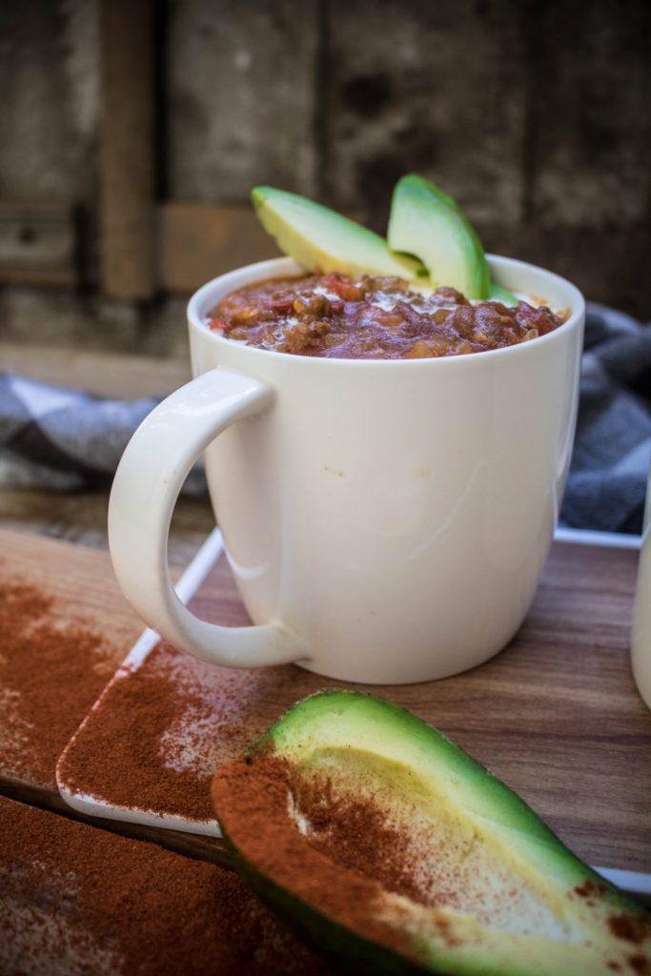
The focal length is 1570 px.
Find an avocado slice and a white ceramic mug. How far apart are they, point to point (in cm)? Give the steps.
Avocado slice: pixel (329, 237), depth ≈ 40.0 cm
White ceramic mug: pixel (359, 492), depth ≈ 34.4 cm
Difference in the image plane ≈ 6.5 cm
Depth difference = 40.0 - 34.4 = 5.6 cm
Total distance = sqrt(difference in the image plane^2 + depth difference^2) = sqrt(6.5^2 + 5.6^2) = 8.6 cm
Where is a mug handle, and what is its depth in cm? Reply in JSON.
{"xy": [155, 509], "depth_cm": 32.6}
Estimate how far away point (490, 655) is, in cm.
38.4
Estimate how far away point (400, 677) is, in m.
0.374
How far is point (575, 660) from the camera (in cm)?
38.4
